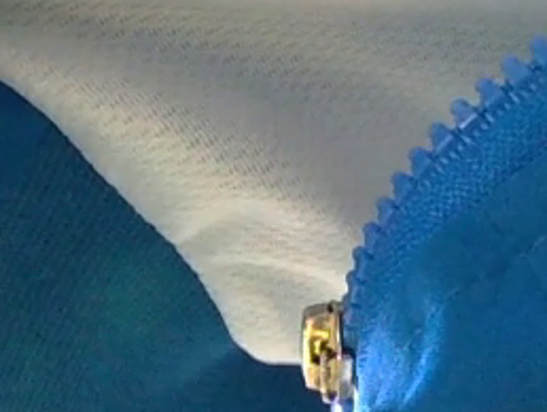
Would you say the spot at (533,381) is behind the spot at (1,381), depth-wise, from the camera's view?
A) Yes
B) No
B
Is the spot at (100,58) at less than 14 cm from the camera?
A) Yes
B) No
A
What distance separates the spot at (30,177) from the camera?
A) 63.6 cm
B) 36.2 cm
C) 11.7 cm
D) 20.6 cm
C
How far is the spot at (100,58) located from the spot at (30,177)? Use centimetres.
2.2 cm
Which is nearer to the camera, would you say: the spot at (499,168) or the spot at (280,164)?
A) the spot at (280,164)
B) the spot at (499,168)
B
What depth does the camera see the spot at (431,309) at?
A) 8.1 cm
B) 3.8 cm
A
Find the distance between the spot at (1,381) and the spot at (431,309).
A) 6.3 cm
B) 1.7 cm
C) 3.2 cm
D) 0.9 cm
A
